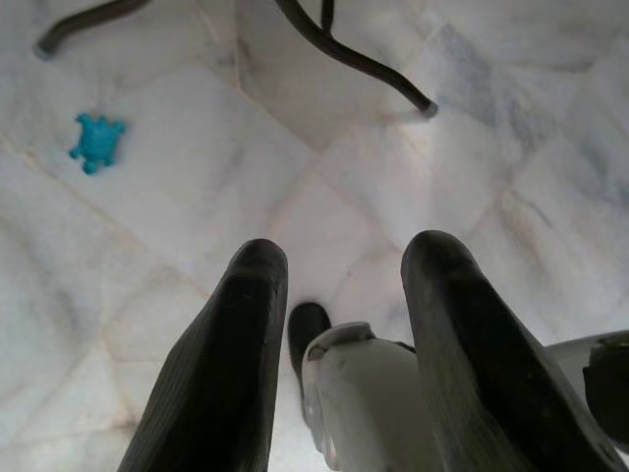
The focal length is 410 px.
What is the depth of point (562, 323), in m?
0.695
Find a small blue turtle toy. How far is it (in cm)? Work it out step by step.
Pixel: (99, 137)
Endpoints: (90, 174), (102, 116)
Size in pixels = √((102 - 90)² + (174 - 116)²) = 59 px
True size ≈ 9.1 cm
Depth = focal length × true size / size in pixels = 410 × 9.1 / 59 = 63.2 cm
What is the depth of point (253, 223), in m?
0.651
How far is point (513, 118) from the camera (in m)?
0.721
